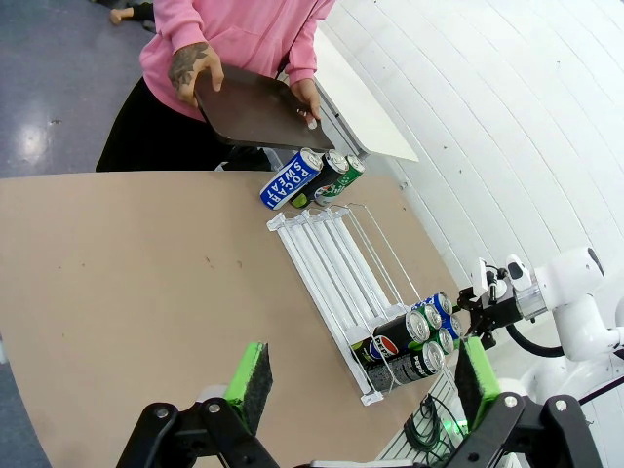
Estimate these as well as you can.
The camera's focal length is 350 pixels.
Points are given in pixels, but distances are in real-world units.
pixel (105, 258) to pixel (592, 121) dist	2.10 m
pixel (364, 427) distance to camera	0.55 m
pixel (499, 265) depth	1.84 m
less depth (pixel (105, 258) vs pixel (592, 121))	pixel (105, 258)
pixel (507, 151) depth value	1.70 m
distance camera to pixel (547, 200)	1.60 m
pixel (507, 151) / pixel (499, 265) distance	0.65 m
